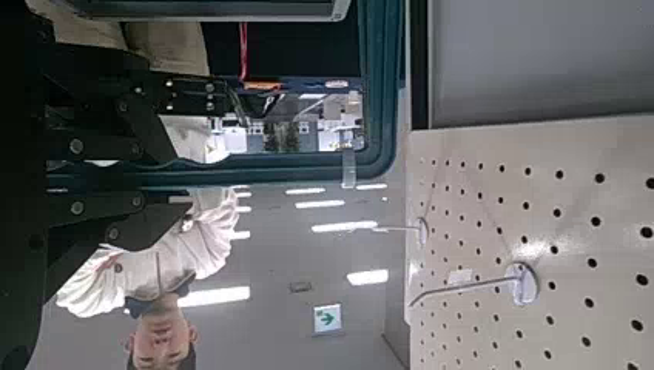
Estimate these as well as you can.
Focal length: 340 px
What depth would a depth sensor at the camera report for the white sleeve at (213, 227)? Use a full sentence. The camera sees the white sleeve at (213, 227) at a depth of 1.03 meters.
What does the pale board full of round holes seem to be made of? Painted metal
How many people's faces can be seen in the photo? One
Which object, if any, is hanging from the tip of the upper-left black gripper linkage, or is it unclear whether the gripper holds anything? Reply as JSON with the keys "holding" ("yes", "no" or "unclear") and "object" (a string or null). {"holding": "unclear", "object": null}
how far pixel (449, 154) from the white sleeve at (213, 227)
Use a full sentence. The actual distance between pixel (449, 154) and the white sleeve at (213, 227) is close to 0.83 meters.
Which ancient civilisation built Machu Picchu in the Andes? The Inca
